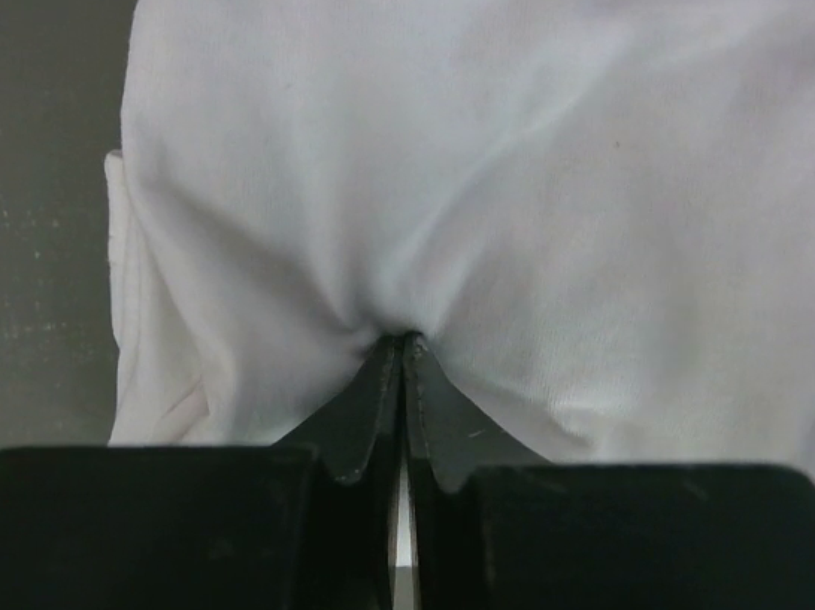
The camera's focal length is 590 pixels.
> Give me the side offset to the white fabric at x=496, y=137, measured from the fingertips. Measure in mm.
20mm right
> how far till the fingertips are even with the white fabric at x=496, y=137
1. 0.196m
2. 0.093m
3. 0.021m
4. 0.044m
3
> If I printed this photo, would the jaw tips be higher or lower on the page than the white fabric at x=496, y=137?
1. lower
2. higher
1
